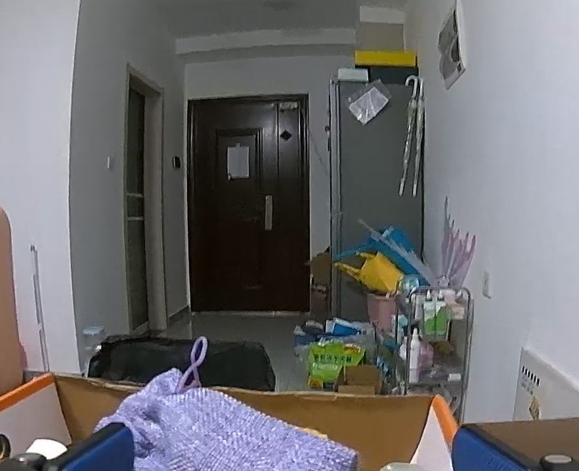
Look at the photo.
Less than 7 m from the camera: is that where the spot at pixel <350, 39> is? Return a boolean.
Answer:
true
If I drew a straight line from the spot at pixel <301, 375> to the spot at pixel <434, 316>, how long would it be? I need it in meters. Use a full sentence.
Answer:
In the real scene, the spot at pixel <301, 375> and the spot at pixel <434, 316> are separated by 1.31 m, point to point.
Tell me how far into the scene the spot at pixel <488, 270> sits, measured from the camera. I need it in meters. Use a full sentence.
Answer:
Relative to the camera, the spot at pixel <488, 270> sits at a depth of 1.63 m.
